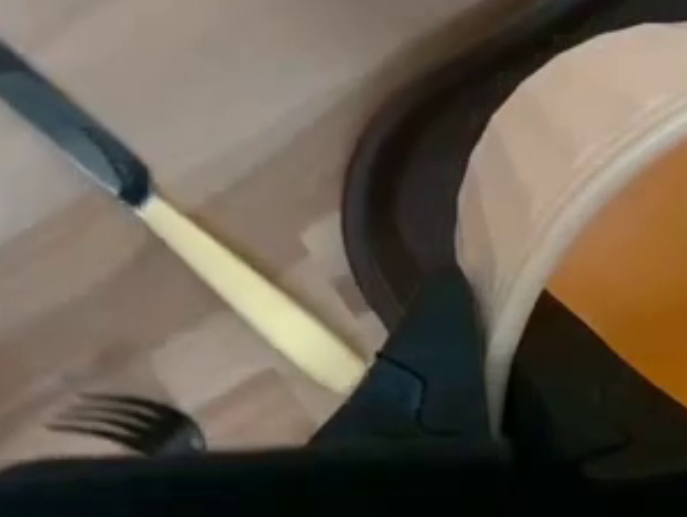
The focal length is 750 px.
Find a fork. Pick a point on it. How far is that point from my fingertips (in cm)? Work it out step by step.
Where the fingertips would meet: pixel (498, 311), depth ≈ 11.0 cm
Fork: pixel (144, 425), depth ≈ 31.2 cm
Forward = object depth − fingertip depth = 31.2 − 11.0 = 20.2 cm
Right of the fingertips ≈ -13.0 cm
Down from the fingertips ≈ 8.4 cm
Distance = √(forward² + right² + down²) = √(20.2² + (-13.0)² + 8.4²) = 25.4 cm
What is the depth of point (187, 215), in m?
0.288
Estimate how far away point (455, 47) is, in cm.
28.2
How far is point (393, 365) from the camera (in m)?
0.074
